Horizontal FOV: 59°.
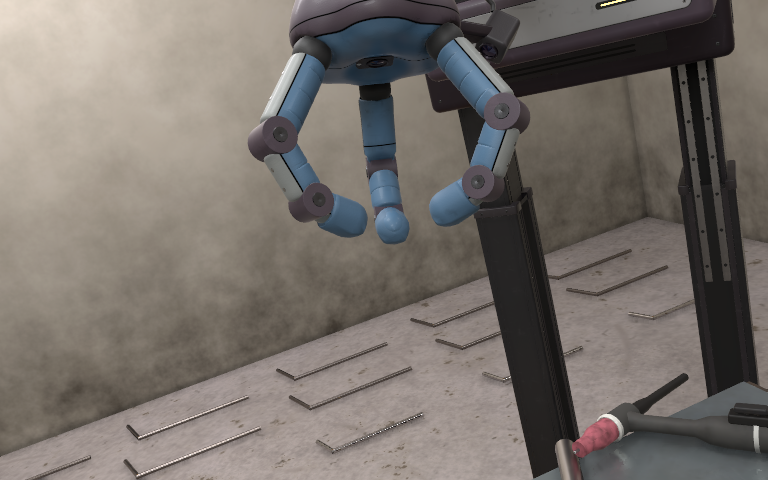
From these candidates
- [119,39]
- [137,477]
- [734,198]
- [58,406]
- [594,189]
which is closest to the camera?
[734,198]

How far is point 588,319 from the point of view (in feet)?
8.97

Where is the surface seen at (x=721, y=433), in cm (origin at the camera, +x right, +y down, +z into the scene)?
(24.7, 14.2, 49.9)

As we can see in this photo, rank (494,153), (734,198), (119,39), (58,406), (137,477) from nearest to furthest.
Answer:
1. (494,153)
2. (734,198)
3. (137,477)
4. (119,39)
5. (58,406)

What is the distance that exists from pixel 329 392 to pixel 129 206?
1146 millimetres

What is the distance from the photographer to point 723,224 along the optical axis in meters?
1.08

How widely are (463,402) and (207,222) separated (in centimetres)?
137.3

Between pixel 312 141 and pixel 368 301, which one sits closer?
pixel 312 141

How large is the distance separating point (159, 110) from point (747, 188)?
2.56 metres

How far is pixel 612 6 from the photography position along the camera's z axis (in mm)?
783

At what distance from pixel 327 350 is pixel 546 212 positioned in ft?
4.39

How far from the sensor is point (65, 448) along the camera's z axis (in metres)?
2.80

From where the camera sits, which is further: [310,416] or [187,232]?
[187,232]

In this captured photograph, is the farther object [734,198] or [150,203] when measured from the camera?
[150,203]

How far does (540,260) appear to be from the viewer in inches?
51.90

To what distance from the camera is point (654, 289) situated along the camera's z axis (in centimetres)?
284.3

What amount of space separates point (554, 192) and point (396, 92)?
997mm

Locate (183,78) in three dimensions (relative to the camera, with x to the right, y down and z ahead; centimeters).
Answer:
(-83.6, -67.3, 284.4)

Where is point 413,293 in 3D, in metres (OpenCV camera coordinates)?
(0.145, 0.264, 3.360)

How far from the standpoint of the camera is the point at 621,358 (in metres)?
2.38

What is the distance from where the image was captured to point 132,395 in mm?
3015

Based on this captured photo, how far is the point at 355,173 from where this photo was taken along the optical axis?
10.350 feet

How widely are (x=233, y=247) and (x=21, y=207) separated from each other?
0.86 m
